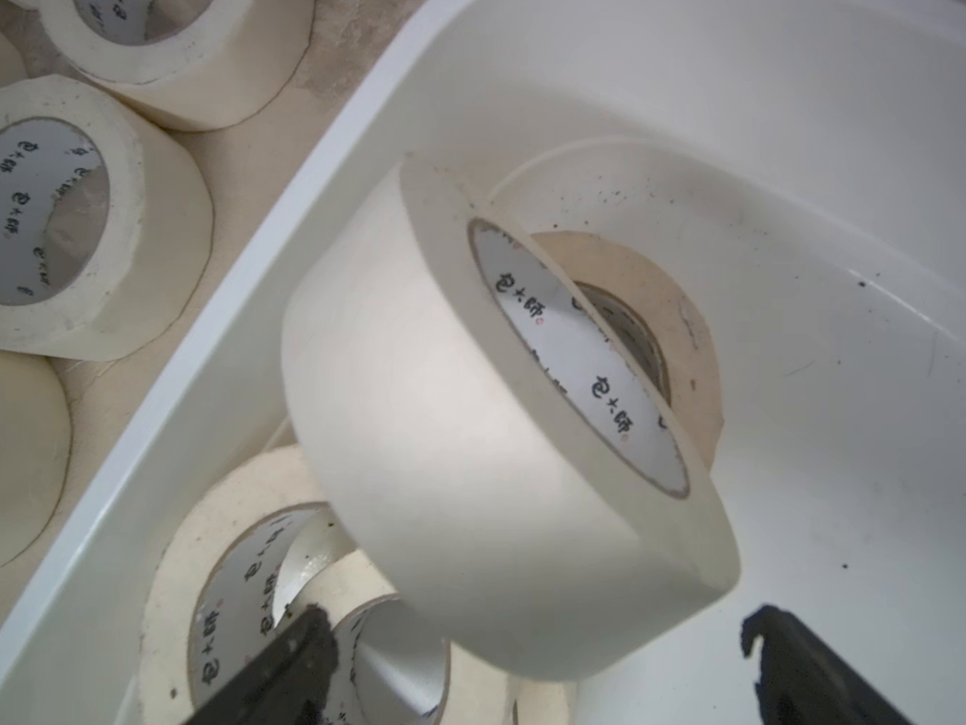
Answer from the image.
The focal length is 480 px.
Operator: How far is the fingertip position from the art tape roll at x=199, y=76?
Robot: 26.9 cm
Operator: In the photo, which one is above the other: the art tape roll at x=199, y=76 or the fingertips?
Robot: the art tape roll at x=199, y=76
